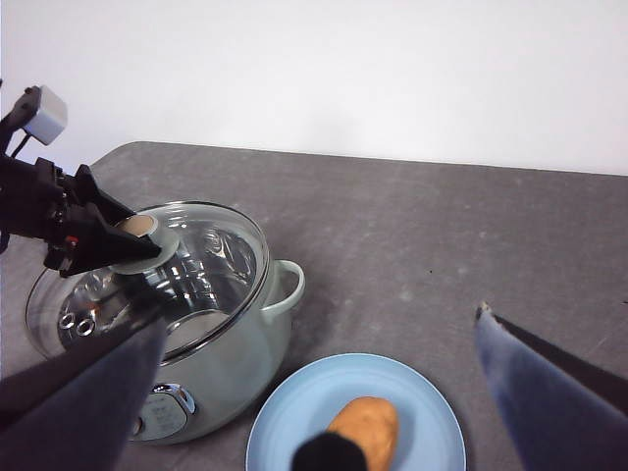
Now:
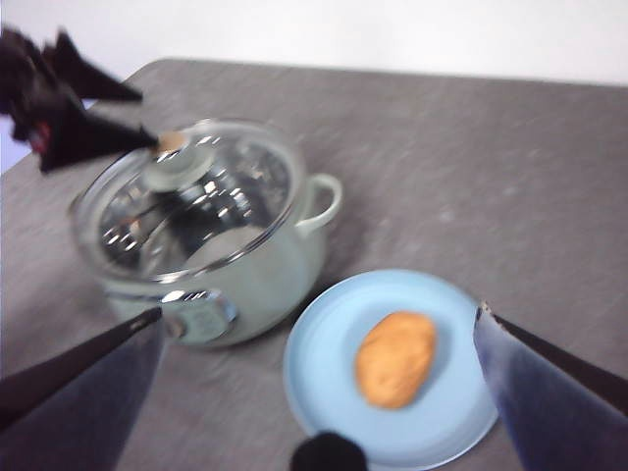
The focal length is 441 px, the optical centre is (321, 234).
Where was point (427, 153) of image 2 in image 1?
[386, 234]
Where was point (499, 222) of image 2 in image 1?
[456, 301]
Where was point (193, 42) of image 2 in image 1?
[165, 128]
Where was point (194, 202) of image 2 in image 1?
[158, 286]
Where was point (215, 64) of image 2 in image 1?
[185, 147]
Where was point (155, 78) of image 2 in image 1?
[126, 160]
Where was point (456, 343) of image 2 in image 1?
[419, 428]
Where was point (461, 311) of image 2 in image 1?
[421, 395]
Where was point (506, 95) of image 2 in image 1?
[457, 180]
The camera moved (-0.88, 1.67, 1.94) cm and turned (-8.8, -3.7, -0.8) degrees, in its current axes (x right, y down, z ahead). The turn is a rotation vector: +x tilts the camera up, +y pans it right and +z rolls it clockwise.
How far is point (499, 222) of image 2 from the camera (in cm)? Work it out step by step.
Same point in image 1: (456, 301)
Lens distortion: small
With the camera's turn undone = (456, 301) rotated by (8.8, 3.7, 0.8) degrees = (486, 236)
Shift in y = 236 - 222 = 14 px
Pixels from centre = 236 - 234 = 2 px
Depth = (focal length * move down - pixels from centre * move ahead) / shift = (441 * 1.67 - 2 * 1.94) / 14 = (736.47 - 3.88) / 14 = 732.59 / 14 = 52.3 cm
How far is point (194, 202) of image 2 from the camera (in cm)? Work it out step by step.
Same point in image 1: (158, 286)
Lens distortion: small
With the camera's turn undone = (158, 286) rotated by (8.8, 3.7, 0.8) degrees = (190, 216)
Shift in y = 216 - 202 = 14 px
Pixels from centre = 216 - 234 = -18 px
Depth = (focal length * move down - pixels from centre * move ahead) / shift = (441 * 1.67 - (-18) * 1.94) / 14 = (736.47 - (-34.92)) / 14 = 771.39 / 14 = 55.1 cm
